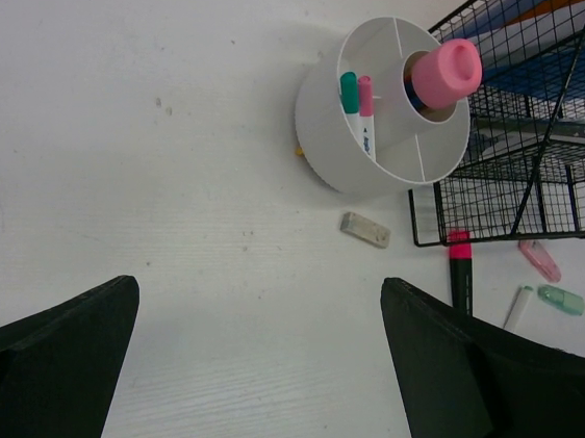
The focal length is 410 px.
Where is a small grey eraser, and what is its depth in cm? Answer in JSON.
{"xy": [358, 226], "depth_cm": 40.9}
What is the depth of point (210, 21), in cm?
37.5
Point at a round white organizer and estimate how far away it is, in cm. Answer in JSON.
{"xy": [374, 51], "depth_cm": 37.2}
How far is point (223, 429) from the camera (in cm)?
33.9
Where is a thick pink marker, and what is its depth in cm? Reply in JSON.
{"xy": [446, 75], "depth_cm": 28.5}
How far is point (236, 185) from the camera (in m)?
0.368
